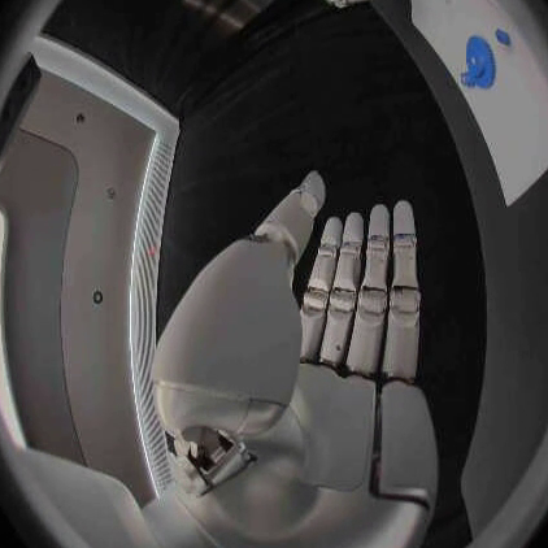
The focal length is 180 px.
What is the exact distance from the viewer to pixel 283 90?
705mm

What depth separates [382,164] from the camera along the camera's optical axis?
1.542ft

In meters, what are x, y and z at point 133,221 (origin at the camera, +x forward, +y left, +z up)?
(1.042, 1.048, 0.294)

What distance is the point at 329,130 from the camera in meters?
0.581

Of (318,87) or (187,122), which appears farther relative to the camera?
(187,122)

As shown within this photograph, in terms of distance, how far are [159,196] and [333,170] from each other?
132.4cm

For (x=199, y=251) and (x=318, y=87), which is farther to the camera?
(x=199, y=251)

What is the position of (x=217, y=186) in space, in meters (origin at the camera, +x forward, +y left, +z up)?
(0.899, 0.317, 0.384)

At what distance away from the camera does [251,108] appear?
81.2 cm

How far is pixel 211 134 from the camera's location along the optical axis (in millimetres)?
988

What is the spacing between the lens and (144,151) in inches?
41.69

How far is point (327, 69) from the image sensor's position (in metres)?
0.579

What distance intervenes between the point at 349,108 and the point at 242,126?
58.7 cm

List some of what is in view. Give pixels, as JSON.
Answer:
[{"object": "gear", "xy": [478, 62]}]

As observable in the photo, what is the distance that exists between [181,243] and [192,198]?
0.813 ft

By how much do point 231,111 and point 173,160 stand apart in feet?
2.401

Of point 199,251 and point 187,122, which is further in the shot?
point 187,122

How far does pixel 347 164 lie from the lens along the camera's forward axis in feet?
1.780
